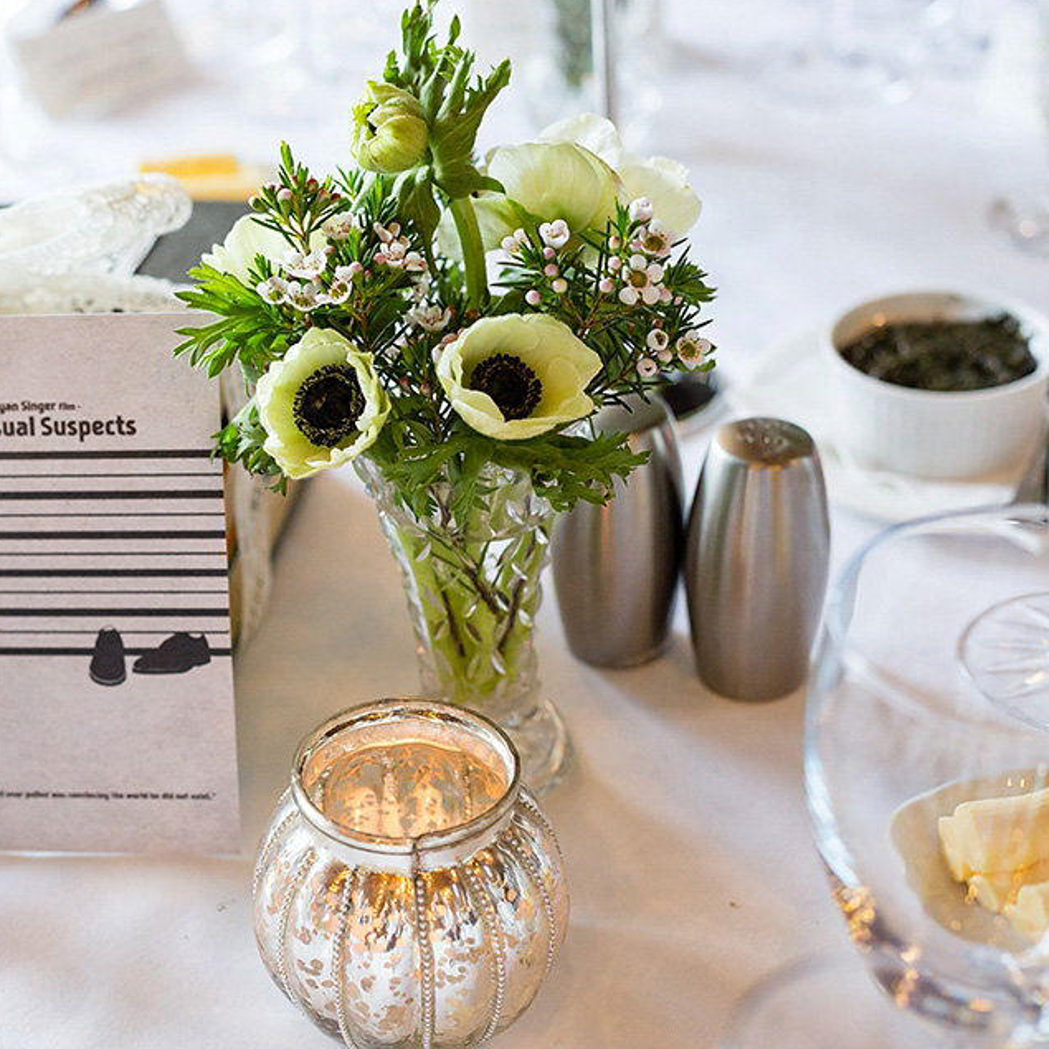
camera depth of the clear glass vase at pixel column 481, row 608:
80.7 cm
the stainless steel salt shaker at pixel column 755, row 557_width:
4.9 cm
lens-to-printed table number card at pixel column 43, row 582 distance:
80.8 cm
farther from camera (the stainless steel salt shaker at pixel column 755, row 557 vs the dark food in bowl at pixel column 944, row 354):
The dark food in bowl
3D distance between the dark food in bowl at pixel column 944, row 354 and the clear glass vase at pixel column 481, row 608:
27.5 cm
